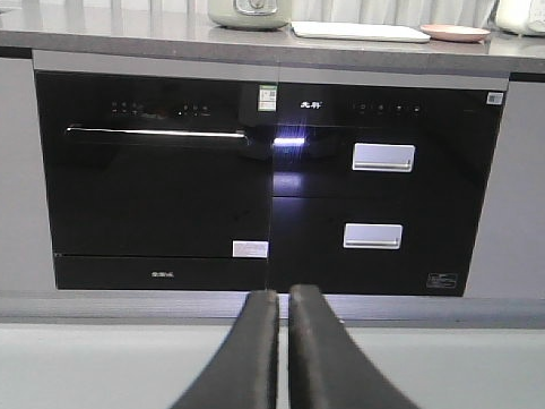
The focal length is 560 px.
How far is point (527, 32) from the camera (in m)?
1.823
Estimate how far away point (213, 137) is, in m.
1.441
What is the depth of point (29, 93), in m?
1.370
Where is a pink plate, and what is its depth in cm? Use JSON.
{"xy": [456, 33], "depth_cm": 157.3}
